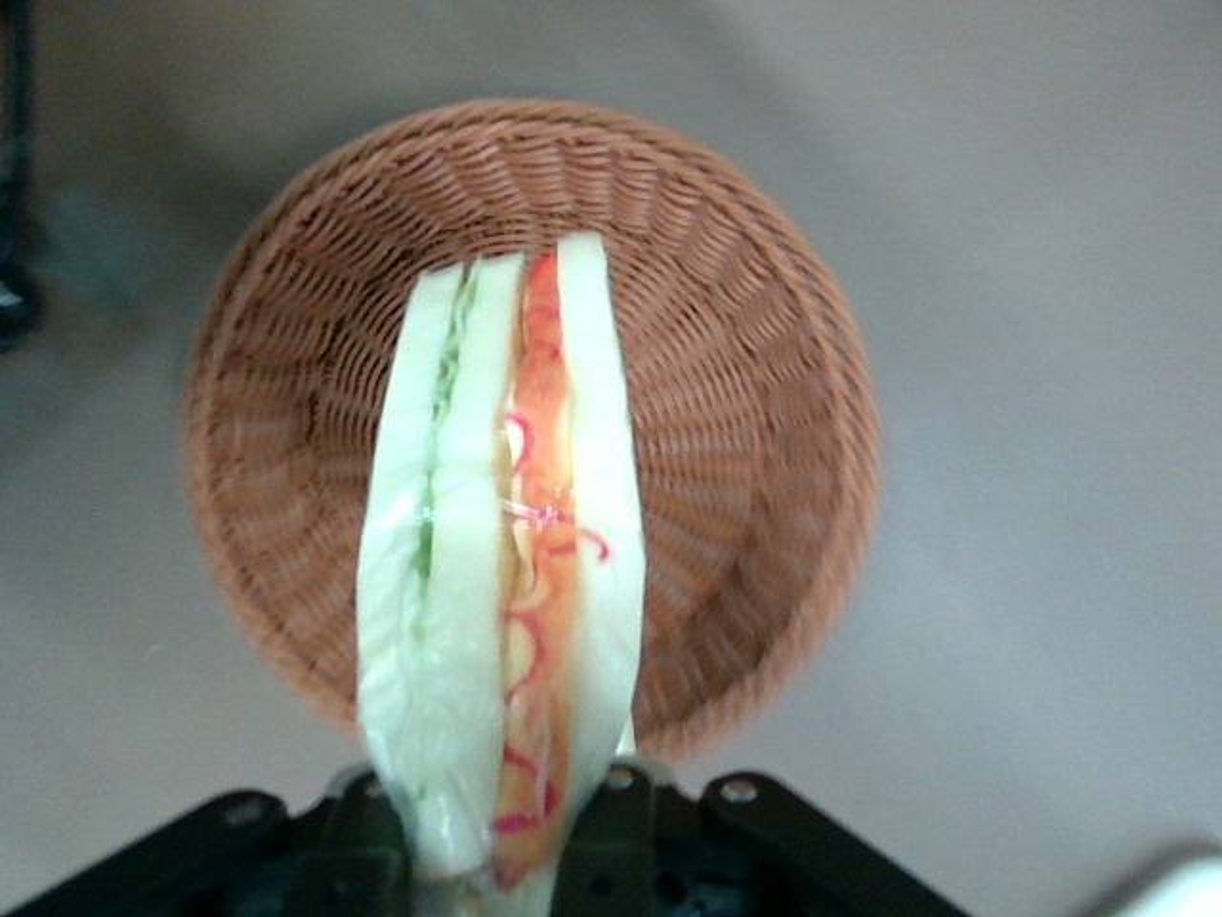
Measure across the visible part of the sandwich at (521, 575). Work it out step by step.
Actual span ~ 4.7 cm
Endpoints: (358, 575), (644, 575)
Span in the image = 644 - 358 = 286 px
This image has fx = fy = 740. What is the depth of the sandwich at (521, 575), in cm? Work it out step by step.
Depth = focal length * actual span / span in the image = 740 * 4.7 / 286 = 12.2 cm
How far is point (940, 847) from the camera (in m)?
0.397
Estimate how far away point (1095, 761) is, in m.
0.385
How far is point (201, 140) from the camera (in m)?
0.344
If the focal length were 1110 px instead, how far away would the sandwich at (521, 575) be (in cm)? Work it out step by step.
Depth = focal length * actual span / span in the image = 1110 * 4.7 / 286 = 18.2 cm
